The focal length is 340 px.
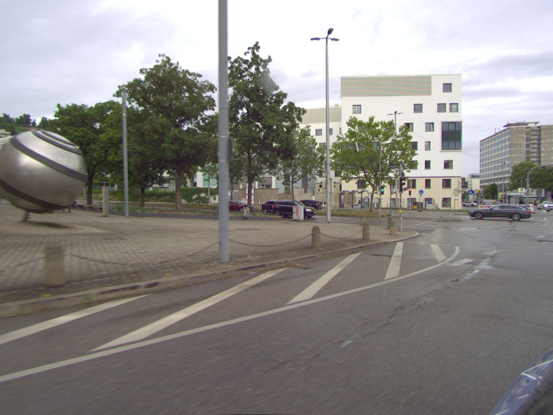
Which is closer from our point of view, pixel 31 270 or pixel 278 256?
pixel 31 270

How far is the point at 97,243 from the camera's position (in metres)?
9.68

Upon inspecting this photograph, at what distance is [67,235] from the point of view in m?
11.2

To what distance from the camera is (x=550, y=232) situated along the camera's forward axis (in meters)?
19.2

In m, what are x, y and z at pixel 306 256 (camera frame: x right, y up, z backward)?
(0.81, -1.27, -9.35)

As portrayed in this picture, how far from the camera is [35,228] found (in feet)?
38.2

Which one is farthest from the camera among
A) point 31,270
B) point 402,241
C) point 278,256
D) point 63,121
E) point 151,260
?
point 63,121

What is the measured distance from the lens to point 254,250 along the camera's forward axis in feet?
31.3

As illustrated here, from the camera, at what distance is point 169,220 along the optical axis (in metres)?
19.0

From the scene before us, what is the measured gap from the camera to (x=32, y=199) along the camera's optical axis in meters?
11.5

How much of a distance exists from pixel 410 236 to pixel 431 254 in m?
5.81

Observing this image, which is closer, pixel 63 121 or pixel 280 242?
pixel 280 242

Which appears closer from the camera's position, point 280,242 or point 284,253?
point 284,253

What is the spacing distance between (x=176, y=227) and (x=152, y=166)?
13886 millimetres

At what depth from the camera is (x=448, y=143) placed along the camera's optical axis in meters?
71.2

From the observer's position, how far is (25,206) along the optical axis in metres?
11.9

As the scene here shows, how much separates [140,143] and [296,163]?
19.3 m

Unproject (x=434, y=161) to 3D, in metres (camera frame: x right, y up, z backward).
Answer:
(31.87, 8.98, -71.37)

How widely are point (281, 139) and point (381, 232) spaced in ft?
31.5

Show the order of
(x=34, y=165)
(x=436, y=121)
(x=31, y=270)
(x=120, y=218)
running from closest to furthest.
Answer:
1. (x=31, y=270)
2. (x=34, y=165)
3. (x=120, y=218)
4. (x=436, y=121)

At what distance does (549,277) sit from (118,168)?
106 ft

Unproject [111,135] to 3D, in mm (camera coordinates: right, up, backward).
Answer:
(-14605, 6114, -29511)

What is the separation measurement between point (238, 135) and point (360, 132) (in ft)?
44.2
